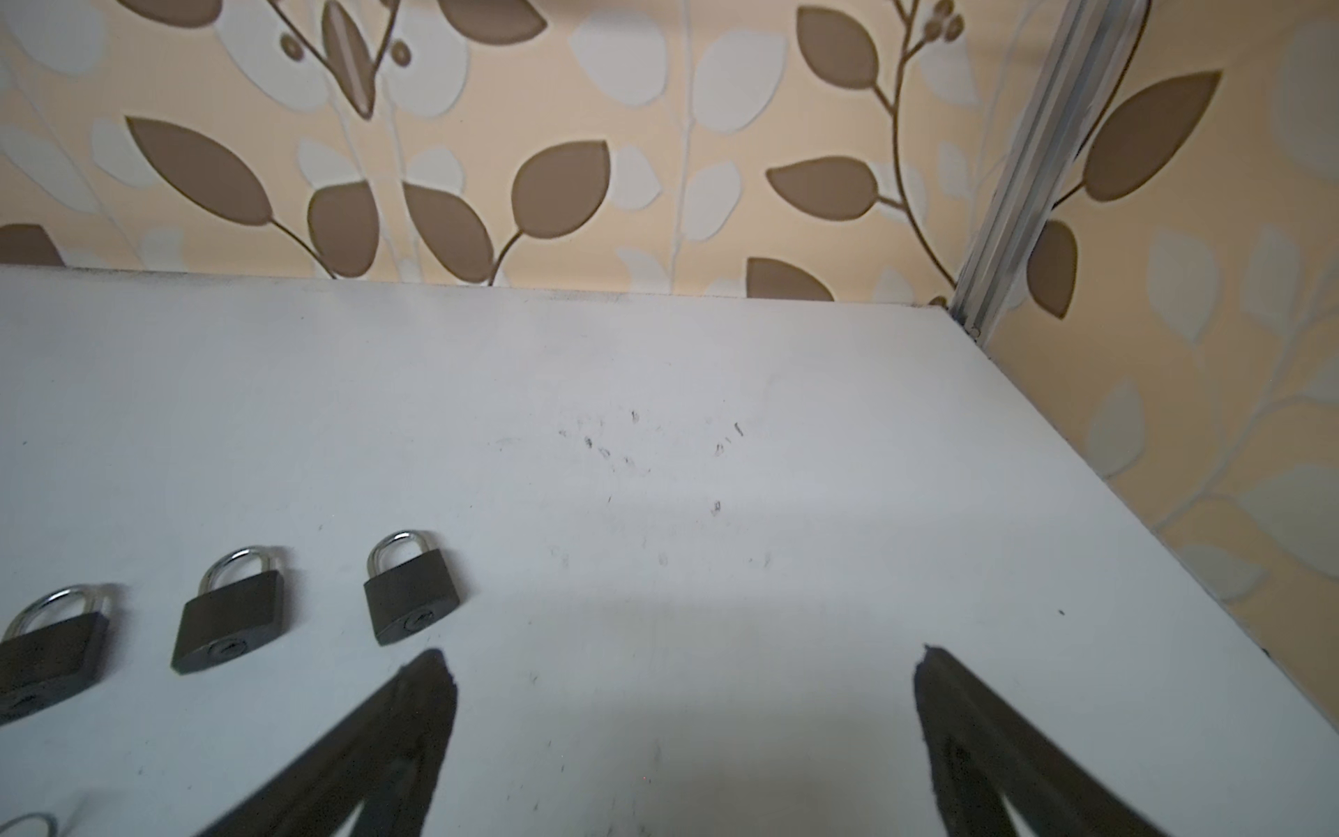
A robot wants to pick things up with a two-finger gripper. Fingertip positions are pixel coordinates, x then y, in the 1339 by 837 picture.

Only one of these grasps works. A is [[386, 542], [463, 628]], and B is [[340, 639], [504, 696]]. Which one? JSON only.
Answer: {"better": "A", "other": "slips"}

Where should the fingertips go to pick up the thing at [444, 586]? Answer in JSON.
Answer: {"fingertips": [[341, 616], [470, 555]]}

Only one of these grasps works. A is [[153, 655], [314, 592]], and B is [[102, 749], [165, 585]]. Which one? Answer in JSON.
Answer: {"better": "A", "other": "misses"}

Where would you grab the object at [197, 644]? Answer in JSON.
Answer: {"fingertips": [[149, 658], [317, 593]]}

